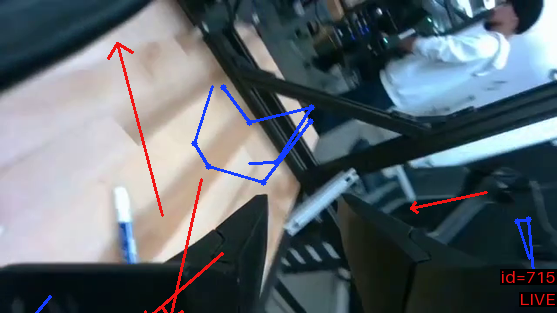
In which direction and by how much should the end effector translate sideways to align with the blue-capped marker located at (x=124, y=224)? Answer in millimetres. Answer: 148 mm to the left
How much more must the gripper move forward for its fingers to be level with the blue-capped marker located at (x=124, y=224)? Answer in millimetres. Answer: ~115 mm
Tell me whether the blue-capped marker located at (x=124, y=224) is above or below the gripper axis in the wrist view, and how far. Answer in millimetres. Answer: 83 mm down
